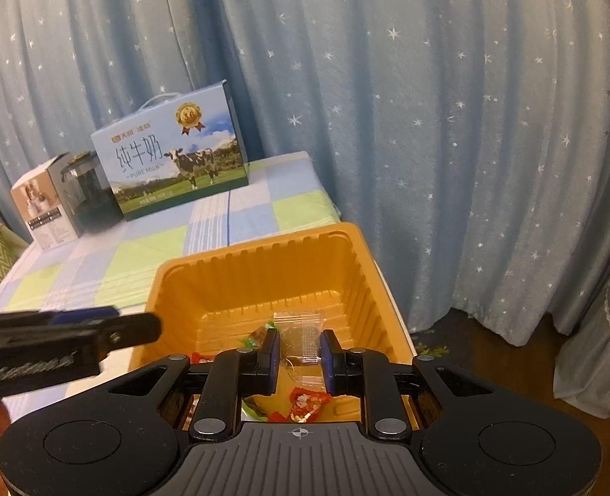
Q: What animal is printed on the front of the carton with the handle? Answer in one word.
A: Cow
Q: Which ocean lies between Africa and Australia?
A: The Indian Ocean lies between Africa and Australia.
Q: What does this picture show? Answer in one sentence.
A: A black gripper is reaching over an orange-yellow plastic bin with small wrapped items in it, next to a table with a checked cloth.
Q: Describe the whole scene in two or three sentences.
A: A black two-fingered gripper holds a small clear plastic packet above an orange-yellow bin containing a few colourful wrapped items. Behind the bin is a table with a pastel checked cloth, holding a milk carton box, a dark container and a smaller box. Blue curtains with white stars hang in the background, and part of a dark brown floor is visible on the right.
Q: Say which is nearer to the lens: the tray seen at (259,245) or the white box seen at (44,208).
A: tray
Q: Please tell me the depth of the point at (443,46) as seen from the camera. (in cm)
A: 53.6
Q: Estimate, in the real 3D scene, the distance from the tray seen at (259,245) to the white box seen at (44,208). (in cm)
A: 56.9
